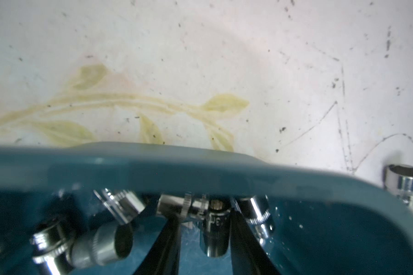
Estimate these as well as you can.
Operator: So how far away from us is the dark chrome socket at (215, 233) in this picture?
A: 4 centimeters
B: 8 centimeters
C: 2 centimeters
Robot: B
